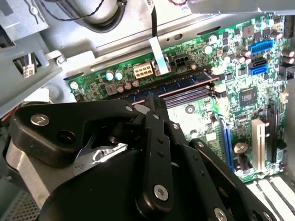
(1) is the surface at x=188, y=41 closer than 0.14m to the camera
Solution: Nope.
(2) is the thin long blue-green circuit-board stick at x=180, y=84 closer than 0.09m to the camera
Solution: Nope.
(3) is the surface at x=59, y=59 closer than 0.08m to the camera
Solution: Nope.
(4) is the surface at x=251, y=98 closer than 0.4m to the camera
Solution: Yep.
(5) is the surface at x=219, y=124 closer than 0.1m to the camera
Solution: Nope.
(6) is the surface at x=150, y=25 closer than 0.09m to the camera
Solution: Nope.
